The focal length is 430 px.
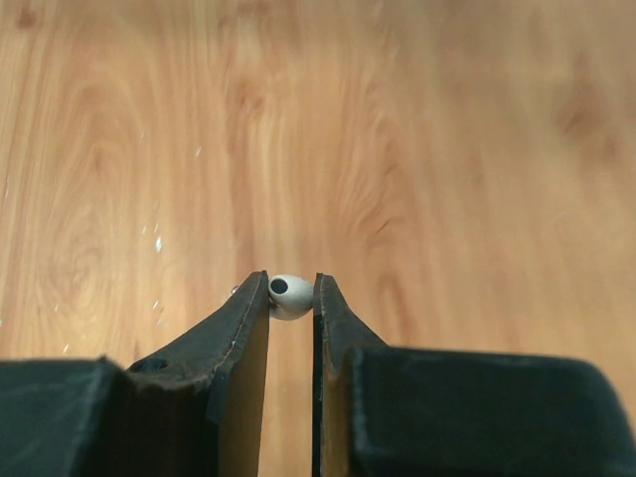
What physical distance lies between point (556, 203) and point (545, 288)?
7.1cm

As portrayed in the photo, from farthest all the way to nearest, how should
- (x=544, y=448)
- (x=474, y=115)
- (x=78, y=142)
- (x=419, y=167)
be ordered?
(x=474, y=115) > (x=419, y=167) > (x=78, y=142) > (x=544, y=448)

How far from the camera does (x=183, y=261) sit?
0.873ft

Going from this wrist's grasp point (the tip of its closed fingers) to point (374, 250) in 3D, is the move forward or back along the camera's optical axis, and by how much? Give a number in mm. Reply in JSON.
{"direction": "forward", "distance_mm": 143}

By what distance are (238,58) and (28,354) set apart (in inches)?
9.61

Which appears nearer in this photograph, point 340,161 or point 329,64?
point 340,161

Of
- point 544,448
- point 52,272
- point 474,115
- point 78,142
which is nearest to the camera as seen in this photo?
point 544,448

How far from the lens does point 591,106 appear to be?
370mm

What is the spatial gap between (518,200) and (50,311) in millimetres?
327

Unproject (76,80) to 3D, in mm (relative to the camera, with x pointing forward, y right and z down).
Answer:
(291, -170, -111)

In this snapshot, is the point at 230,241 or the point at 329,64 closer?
the point at 230,241

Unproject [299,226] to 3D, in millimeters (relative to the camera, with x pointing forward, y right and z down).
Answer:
(288, -12, -8)

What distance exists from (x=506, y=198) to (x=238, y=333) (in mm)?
286

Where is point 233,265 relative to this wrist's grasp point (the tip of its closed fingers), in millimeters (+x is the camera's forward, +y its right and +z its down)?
(122, -43, 0)

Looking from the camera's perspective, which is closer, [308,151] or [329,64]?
[308,151]

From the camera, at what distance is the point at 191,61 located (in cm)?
31.3

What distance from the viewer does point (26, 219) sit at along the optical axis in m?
0.256

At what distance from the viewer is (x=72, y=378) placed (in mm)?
33

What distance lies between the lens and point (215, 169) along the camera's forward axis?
11.40 inches

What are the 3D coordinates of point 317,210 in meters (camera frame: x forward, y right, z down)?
(0.294, 0.000, -0.019)

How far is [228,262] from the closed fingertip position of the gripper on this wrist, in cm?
13.0

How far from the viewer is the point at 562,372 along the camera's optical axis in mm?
35

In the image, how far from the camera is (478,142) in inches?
13.26

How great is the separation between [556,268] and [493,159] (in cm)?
9.3

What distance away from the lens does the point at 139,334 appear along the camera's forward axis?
0.248 metres

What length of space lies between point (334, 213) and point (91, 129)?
0.174m

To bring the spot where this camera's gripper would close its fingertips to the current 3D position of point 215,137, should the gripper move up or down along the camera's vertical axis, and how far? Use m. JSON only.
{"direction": "up", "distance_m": 0.088}
